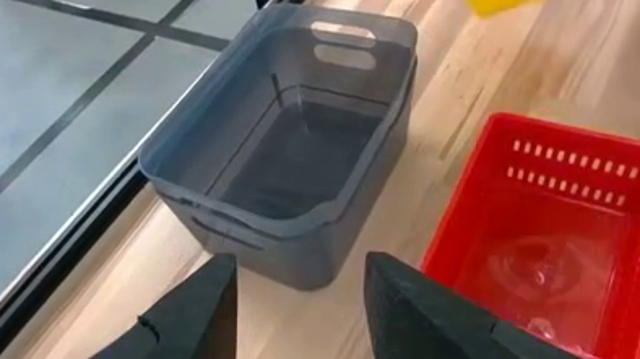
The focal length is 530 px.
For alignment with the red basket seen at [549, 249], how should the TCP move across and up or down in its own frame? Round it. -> Move the gripper 7 inches right and 4 inches down.
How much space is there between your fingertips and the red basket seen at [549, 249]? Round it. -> That's about 12 inches.
